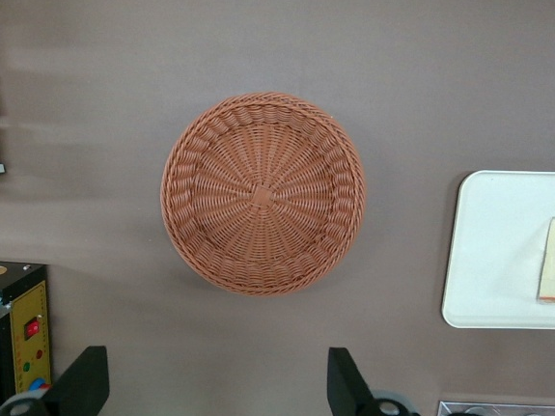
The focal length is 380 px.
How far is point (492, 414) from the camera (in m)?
0.669
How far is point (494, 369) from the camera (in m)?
0.660
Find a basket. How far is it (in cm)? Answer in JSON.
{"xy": [263, 194], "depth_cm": 57.7}
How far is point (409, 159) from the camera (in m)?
0.580
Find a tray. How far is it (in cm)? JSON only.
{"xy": [492, 257], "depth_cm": 61.3}
